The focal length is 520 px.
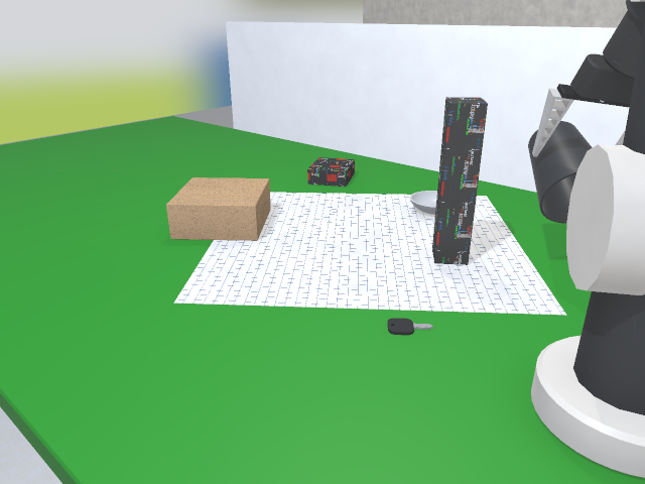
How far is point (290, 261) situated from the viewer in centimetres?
67.8

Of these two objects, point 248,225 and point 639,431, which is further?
point 248,225

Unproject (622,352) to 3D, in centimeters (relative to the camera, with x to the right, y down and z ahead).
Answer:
(21.0, 7.7, 36.4)

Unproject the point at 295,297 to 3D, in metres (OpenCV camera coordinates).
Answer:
(-0.030, 0.064, 0.593)

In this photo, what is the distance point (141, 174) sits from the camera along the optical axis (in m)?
1.039

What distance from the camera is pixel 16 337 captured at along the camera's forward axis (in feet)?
1.722

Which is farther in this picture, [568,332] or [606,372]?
[568,332]

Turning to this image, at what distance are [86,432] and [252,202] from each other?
1.286ft

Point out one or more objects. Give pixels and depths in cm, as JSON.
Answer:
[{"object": "key", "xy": [404, 326], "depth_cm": 53.4}, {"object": "box", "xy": [220, 209], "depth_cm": 72.2}]

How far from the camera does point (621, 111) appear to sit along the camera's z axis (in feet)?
3.332

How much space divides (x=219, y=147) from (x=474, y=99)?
764mm

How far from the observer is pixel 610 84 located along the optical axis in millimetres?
524

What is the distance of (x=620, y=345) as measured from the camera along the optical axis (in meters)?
0.363

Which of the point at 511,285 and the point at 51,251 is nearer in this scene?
the point at 511,285

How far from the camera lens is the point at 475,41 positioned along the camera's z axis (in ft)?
3.816

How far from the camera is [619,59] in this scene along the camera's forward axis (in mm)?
503

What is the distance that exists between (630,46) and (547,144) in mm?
147

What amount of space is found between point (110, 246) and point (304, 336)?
355 millimetres
